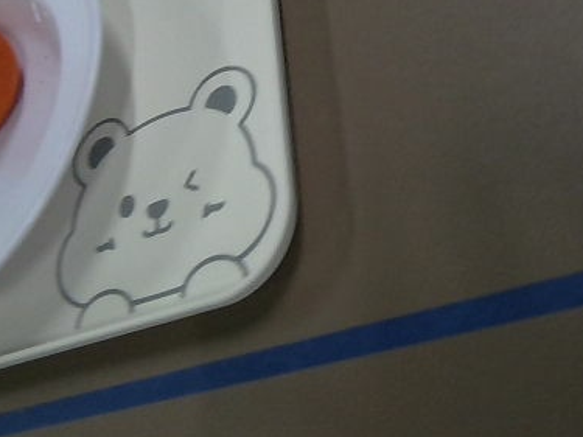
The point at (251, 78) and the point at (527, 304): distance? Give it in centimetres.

15.3

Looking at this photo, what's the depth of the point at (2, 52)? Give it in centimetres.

37.3

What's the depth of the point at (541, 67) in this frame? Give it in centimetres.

24.2

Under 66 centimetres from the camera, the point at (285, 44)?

yep

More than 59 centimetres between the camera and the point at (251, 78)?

nope

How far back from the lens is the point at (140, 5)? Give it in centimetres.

36.6

